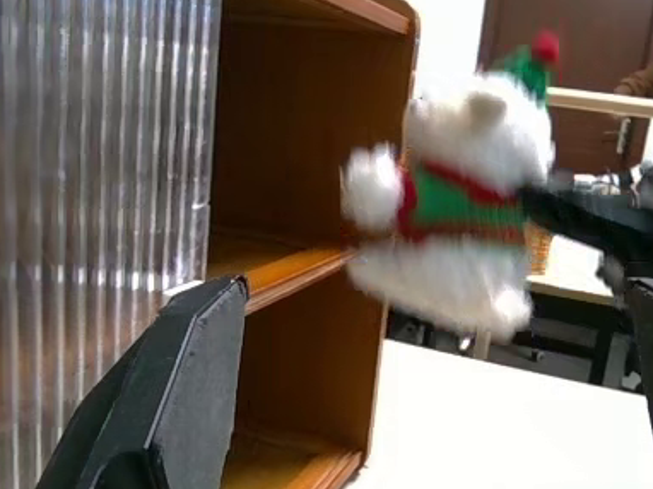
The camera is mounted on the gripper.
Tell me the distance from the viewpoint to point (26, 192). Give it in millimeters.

209mm

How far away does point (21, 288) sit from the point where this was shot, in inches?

8.4in

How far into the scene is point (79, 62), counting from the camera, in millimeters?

219mm

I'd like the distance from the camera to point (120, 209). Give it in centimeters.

24.5cm

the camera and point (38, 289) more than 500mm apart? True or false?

false

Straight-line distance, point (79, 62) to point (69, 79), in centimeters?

0.7cm

